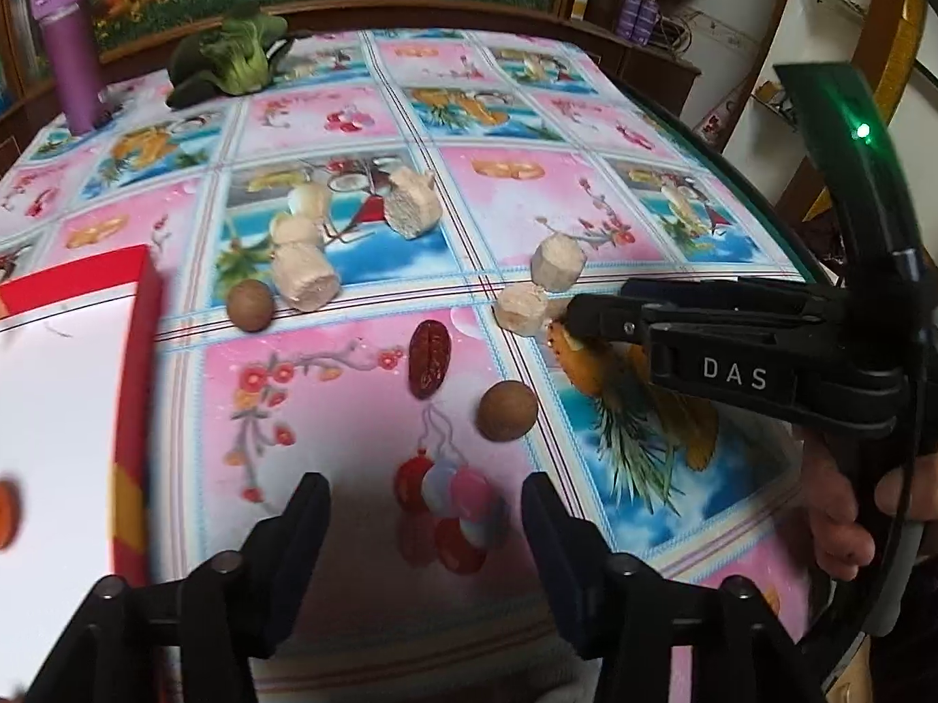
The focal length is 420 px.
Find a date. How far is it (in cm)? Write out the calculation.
Pixel: (429, 348)
Edges: (430, 319), (430, 396)
Apparent size = 396 - 319 = 77 px
True size: about 3.0 cm
Depth = focal length * true size / apparent size = 420 * 3.0 / 77 = 16.4 cm
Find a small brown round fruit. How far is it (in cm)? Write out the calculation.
Pixel: (509, 406)
Edges: (477, 411), (537, 411)
Apparent size = 537 - 477 = 60 px
True size: about 2.2 cm
Depth = focal length * true size / apparent size = 420 * 2.2 / 60 = 15.4 cm
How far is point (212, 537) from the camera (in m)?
0.126
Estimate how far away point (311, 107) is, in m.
0.300
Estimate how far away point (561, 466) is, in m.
0.151
